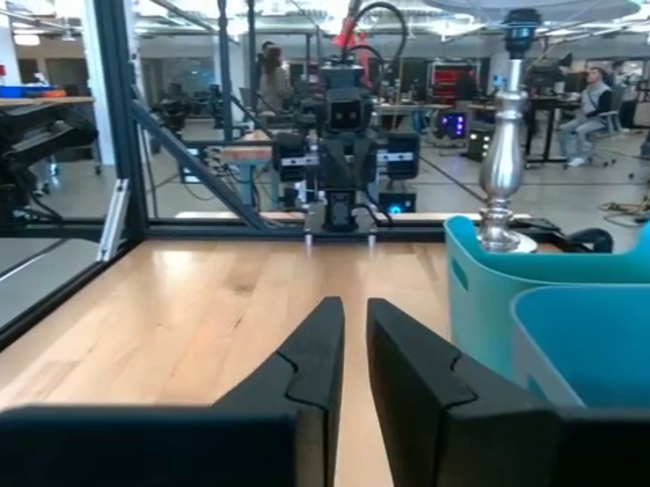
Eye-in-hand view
3D dist pixel [511, 89] to pixel [620, 361] (mm) = 391
extra depth of pixel [507, 127] over pixel [129, 353] (mm) = 166
pixel [129, 353] ↔ pixel [392, 169] distance (mm) = 384
farther one between pixel [298, 380] and pixel [434, 84] = pixel [434, 84]
3D dist pixel [298, 380] to pixel [507, 127] (mm) = 610
lens-to-pixel [620, 361] distance (mm) = 317
pixel [392, 169] camera depth (mm) = 588
